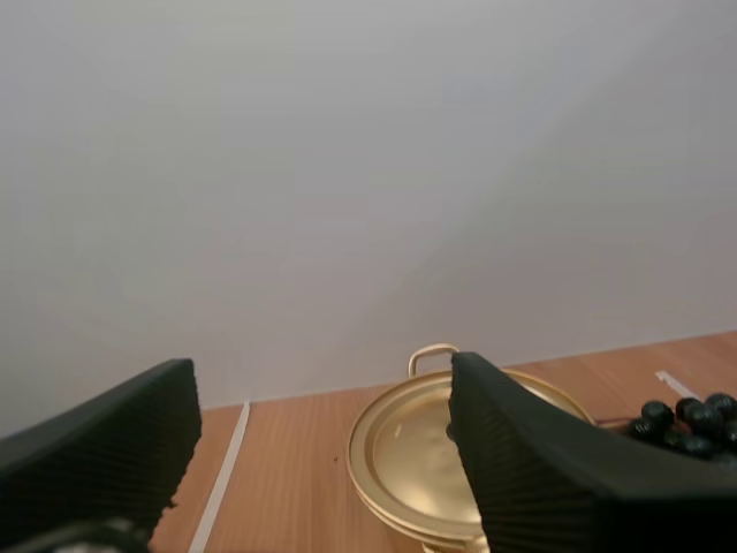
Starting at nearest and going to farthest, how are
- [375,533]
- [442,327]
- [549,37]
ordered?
[375,533] → [549,37] → [442,327]

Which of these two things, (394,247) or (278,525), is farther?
(394,247)

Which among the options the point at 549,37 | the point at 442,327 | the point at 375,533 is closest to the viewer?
the point at 375,533

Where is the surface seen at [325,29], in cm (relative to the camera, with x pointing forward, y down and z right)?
(40.6, -22.4, -4.7)

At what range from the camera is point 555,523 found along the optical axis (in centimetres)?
6.4

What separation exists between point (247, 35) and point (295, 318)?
0.282 meters

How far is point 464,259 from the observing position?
0.485 meters

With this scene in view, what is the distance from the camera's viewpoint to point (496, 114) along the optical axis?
44.2cm

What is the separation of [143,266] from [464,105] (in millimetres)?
366

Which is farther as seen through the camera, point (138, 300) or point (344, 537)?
point (138, 300)

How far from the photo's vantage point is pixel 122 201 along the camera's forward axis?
441mm

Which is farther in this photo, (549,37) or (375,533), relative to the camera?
(549,37)

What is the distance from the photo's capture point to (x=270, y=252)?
0.468m

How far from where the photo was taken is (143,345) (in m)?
0.491

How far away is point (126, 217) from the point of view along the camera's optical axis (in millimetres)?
446

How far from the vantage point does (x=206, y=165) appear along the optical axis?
1.429 ft

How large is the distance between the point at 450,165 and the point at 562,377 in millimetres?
260

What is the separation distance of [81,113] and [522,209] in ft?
1.445

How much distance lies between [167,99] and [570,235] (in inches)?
16.87

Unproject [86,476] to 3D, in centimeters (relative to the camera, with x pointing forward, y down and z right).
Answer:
(7.6, 3.4, -4.9)

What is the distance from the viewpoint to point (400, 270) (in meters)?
0.484

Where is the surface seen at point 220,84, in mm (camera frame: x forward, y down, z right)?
(414, -177, -145)

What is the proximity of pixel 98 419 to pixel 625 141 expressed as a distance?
51.4 cm
